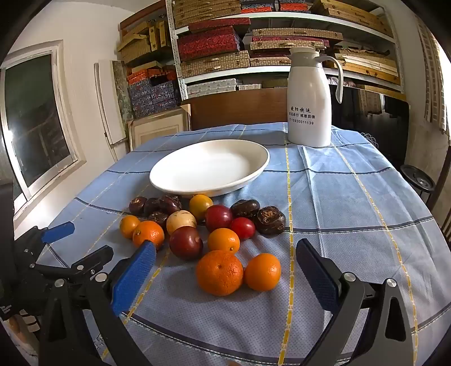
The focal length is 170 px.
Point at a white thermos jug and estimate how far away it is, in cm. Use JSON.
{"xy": [309, 105], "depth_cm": 38.1}
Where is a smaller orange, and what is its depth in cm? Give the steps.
Pixel: (221, 239)
Edges: (208, 237), (239, 242)
Size in the image = sqrt((239 - 208)^2 + (242 - 237)^2) = 31 px
Real size ≈ 3.6 cm
Depth = focal length * real size / size in the image = 170 * 3.6 / 31 = 19.7 cm
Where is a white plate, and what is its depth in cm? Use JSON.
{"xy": [213, 168], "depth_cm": 38.4}
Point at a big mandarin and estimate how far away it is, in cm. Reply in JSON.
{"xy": [218, 270], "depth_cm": 14.3}
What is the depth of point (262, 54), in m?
0.942
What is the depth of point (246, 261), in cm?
18.7
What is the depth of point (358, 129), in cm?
106.4
